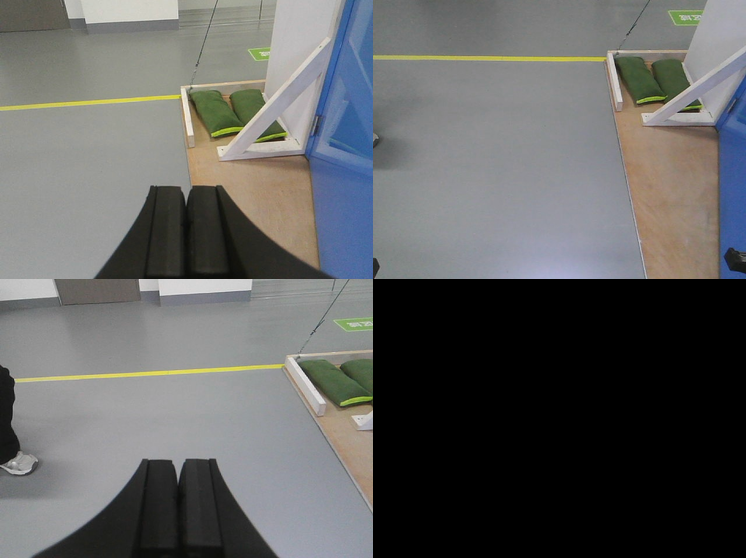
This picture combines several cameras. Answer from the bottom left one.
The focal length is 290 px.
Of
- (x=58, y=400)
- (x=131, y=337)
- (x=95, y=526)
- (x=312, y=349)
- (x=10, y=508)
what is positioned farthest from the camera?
(x=131, y=337)

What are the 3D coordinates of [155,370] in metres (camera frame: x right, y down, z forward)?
(-0.172, -0.251, 2.027)

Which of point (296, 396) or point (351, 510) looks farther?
point (296, 396)

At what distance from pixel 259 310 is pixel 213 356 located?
3.413 feet

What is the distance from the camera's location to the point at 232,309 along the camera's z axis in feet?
9.57

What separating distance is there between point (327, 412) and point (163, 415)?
0.85 m

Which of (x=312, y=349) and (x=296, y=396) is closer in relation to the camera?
(x=296, y=396)

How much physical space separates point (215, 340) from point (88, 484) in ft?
5.16

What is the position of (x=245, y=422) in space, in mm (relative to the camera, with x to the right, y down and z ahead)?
(338, 89, 1481)

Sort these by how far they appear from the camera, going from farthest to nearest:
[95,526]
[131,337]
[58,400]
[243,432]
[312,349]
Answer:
[131,337], [312,349], [58,400], [243,432], [95,526]

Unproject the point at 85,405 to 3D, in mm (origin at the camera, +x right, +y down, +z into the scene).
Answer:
(-563, -1, 1723)

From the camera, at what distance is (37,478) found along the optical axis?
1289 millimetres

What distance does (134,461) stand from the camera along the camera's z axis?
1316 millimetres

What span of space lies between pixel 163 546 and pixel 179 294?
328.5 cm

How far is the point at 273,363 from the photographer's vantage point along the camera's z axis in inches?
77.92

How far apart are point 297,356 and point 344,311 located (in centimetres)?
127.0

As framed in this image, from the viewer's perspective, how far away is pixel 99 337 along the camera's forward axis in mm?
2579

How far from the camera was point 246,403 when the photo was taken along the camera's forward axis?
1.61 m

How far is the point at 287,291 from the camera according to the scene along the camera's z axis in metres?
3.23

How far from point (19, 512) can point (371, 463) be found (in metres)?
1.44

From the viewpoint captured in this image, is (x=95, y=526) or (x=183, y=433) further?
(x=183, y=433)

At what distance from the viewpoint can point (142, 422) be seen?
5.084ft

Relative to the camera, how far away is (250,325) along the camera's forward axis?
2.55 metres
